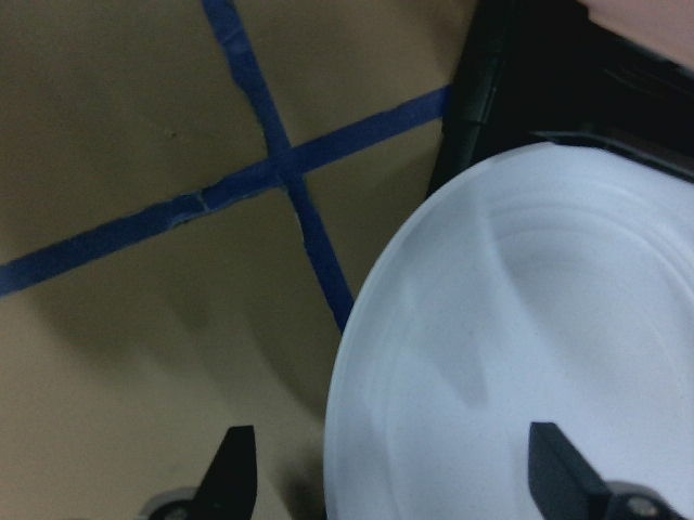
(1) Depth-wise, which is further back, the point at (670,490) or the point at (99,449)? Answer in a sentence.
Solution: My answer is the point at (670,490).
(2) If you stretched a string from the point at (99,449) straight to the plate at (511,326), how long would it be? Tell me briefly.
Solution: Approximately 0.157m.
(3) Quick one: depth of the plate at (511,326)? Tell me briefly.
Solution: Somewhere near 0.195m.
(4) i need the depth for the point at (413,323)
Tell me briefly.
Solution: Somewhere near 0.183m.
